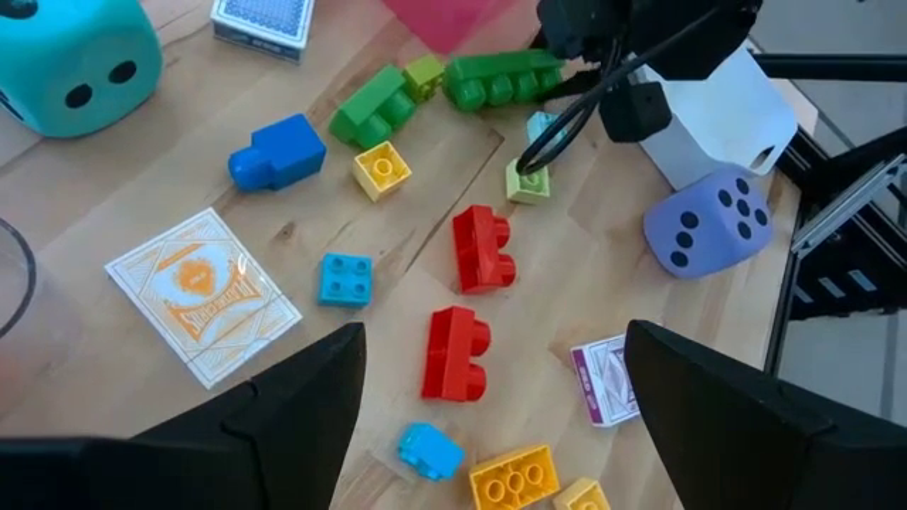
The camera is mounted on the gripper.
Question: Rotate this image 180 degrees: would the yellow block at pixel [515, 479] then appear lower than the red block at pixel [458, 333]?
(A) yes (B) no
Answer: B

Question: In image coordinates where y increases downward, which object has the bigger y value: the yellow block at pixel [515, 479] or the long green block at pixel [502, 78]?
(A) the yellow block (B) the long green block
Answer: A

